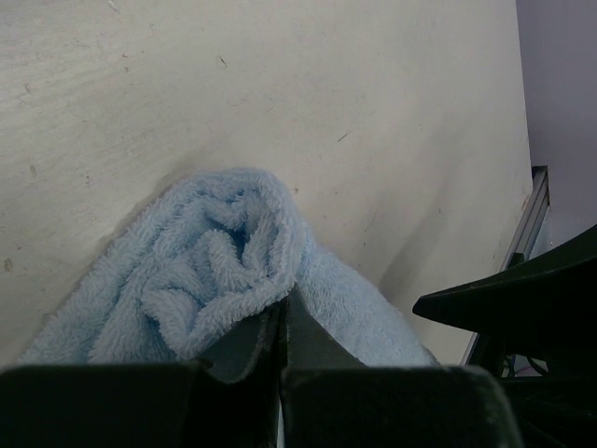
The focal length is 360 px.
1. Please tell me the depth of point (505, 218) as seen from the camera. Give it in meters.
0.449 m
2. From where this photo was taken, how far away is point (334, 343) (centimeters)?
8.6 cm
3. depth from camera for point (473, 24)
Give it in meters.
0.337 m
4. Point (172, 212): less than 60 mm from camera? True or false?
false
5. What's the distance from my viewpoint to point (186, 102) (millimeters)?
134 mm
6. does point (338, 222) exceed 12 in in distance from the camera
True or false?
false
